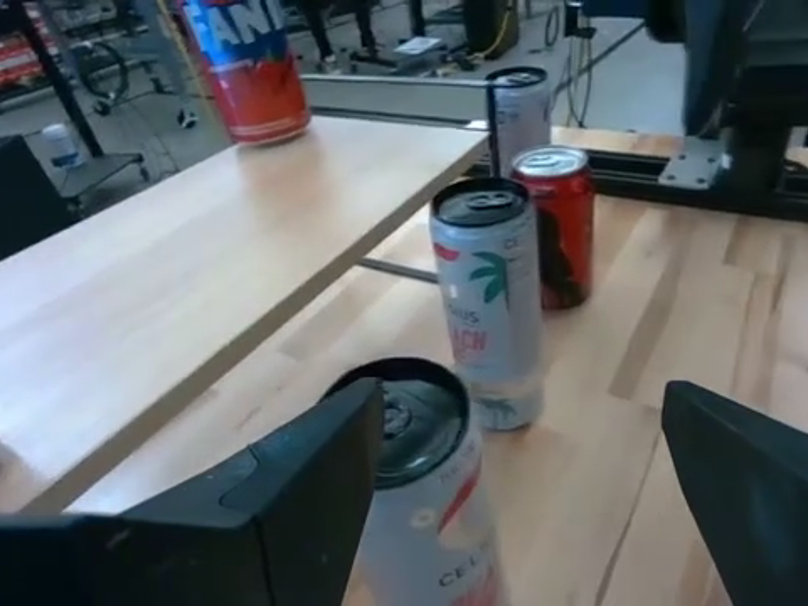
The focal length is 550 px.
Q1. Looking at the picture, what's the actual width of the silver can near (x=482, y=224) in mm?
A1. It measures about 53 millimeters.

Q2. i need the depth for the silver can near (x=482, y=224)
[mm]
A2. About 269 millimeters.

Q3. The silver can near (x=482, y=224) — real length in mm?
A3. Somewhere around 158 millimeters.

